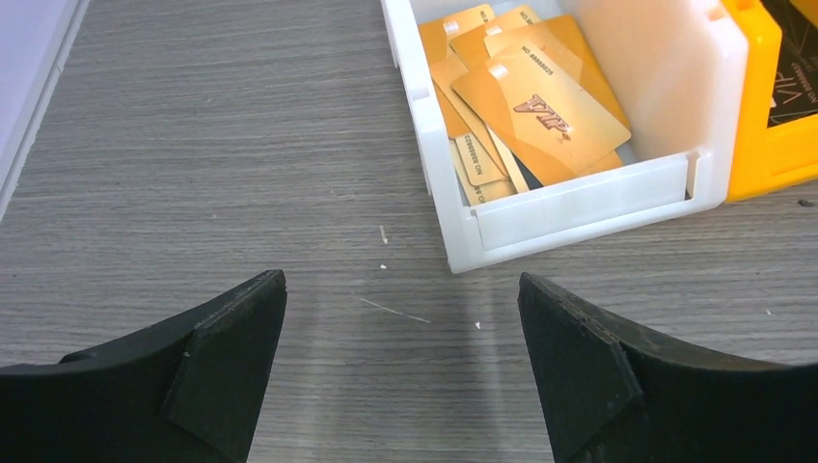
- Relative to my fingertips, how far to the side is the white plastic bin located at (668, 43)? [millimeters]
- 110 millimeters to the right
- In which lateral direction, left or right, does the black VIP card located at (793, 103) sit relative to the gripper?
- right
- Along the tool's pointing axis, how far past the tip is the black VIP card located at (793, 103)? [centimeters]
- 9.8 centimeters
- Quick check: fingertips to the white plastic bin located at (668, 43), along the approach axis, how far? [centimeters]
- 8.6 centimeters
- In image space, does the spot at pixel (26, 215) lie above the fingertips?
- yes
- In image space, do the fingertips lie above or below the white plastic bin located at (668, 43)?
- below
